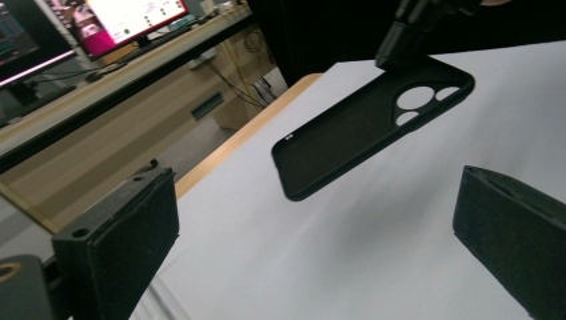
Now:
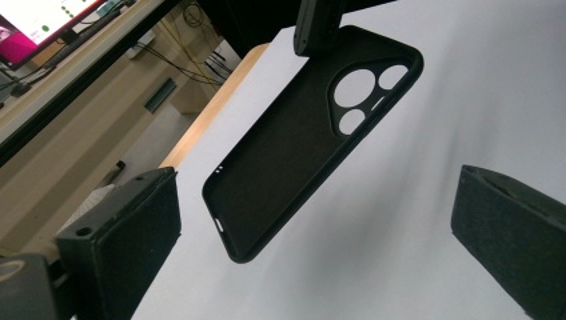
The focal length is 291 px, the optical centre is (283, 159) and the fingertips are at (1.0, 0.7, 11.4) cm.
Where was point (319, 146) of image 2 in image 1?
[377, 130]
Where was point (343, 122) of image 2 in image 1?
[401, 118]
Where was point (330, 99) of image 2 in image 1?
[394, 102]
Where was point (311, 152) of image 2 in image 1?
[369, 134]
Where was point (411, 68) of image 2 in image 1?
[463, 87]
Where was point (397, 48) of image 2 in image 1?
[456, 74]
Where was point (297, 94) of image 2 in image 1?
[367, 95]
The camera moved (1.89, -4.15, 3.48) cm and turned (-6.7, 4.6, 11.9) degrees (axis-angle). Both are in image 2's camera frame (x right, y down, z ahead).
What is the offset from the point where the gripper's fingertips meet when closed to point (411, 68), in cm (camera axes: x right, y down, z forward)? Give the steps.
Same point in image 1: (463, 87)
Lens distortion: small
Corrected for the turn = (463, 87) rotated by (6.7, -4.6, -11.9) degrees = (417, 20)
Disparity in y = 20 − 68 = -48 px
Pixels from centre = 20 − 159 = -139 px
Depth = (focal length × move down − pixels from centre × move ahead) ÷ disparity = (291 × (-4.15) − (-139) × 3.48) ÷ (-48) = (-1207.65 − (-483.72)) ÷ (-48) = -723.93 ÷ (-48) = 15.1 cm
Right of the camera = (x − centre x) × depth ÷ focal length = (411 − 283) × 15.1 ÷ 291 = 6.6 cm
Down from the camera = (y − centre y) × depth ÷ focal length = (68 − 159) × 15.1 ÷ 291 = -4.7 cm
Offset = (right, down, depth) − fingertips = (6.6, -4.7, 15.1) − (1.0, 0.7, 11.4) = (5.6, -5.4, 3.7) cm
Would closing now pinch that exact spot? no
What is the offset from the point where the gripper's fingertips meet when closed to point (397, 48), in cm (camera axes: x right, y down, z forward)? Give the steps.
Same point in image 1: (456, 74)
Lens distortion: small
Corrected for the turn = (456, 74) rotated by (6.7, -4.6, -11.9) degrees = (409, 8)
Disparity in y = 8 − 48 = -40 px
Pixels from centre = 8 − 159 = -151 px
Depth = (focal length × move down − pixels from centre × move ahead) ÷ disparity = (291 × (-4.15) − (-151) × 3.48) ÷ (-40) = (-1207.65 − (-525.48)) ÷ (-40) = -682.17 ÷ (-40) = 17.1 cm
Right of the camera = (x − centre x) × depth ÷ focal length = (397 − 283) × 17.1 ÷ 291 = 6.7 cm
Down from the camera = (y − centre y) × depth ÷ focal length = (48 − 159) × 17.1 ÷ 291 = -6.5 cm
Offset = (right, down, depth) − fingertips = (6.7, -6.5, 17.1) − (1.0, 0.7, 11.4) = (5.7, -7.2, 5.7) cm
Would closing now pinch that exact spot? no
